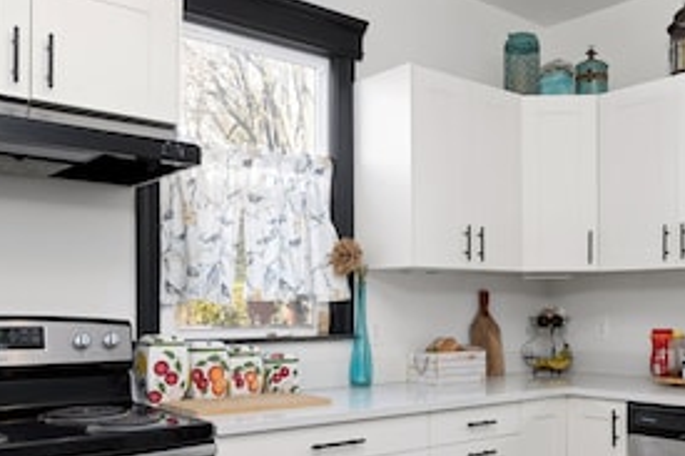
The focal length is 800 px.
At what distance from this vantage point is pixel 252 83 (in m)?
3.23

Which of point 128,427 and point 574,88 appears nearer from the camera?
point 128,427

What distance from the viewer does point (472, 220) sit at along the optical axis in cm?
332

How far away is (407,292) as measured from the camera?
3.50m

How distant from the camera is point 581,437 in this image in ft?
9.92

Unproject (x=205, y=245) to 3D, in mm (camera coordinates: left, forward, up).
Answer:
(474, 2991, -72)

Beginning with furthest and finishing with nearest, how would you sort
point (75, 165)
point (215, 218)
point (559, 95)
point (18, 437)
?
point (559, 95) → point (215, 218) → point (75, 165) → point (18, 437)

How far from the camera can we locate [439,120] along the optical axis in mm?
3256

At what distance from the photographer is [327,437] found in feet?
8.01

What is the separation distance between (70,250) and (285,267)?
0.78m

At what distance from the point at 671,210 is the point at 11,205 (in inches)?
93.3

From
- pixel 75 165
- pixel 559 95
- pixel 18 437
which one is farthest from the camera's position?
pixel 559 95

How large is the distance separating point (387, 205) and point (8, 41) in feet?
4.73

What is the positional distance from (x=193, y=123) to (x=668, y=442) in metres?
2.06

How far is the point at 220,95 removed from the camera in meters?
3.13

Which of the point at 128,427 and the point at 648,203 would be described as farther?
the point at 648,203

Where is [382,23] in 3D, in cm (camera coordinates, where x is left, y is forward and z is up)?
(-19, 358, 87)

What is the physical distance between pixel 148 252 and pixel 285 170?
2.14 feet

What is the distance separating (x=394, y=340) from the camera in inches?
135

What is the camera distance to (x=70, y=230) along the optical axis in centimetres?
271

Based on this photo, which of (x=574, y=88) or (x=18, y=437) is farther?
(x=574, y=88)

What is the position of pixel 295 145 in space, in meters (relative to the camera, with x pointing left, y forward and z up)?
(0.17, 3.34, 0.32)

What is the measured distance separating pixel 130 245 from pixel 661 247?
2.03 meters
